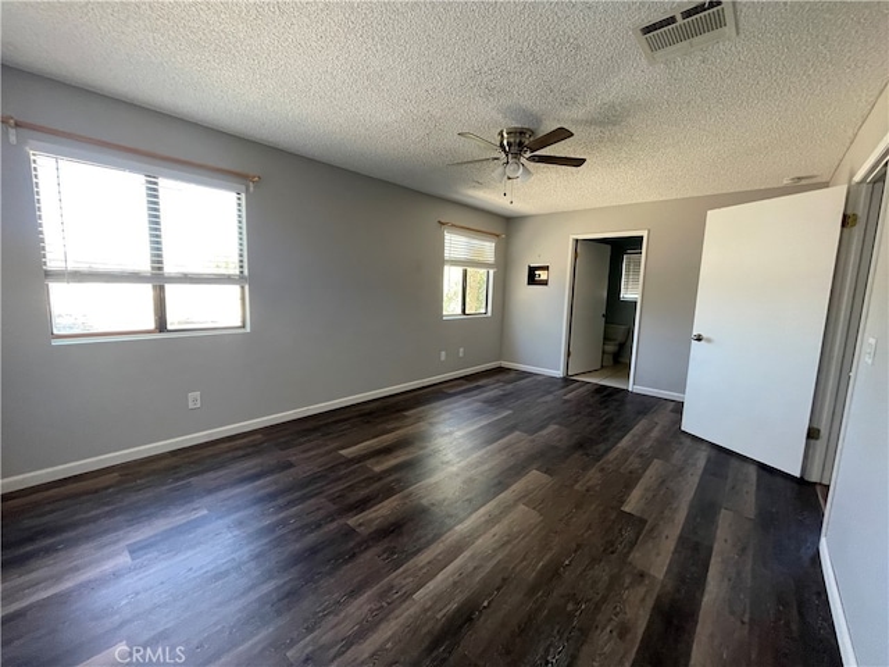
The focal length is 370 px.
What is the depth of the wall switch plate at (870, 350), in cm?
166.5
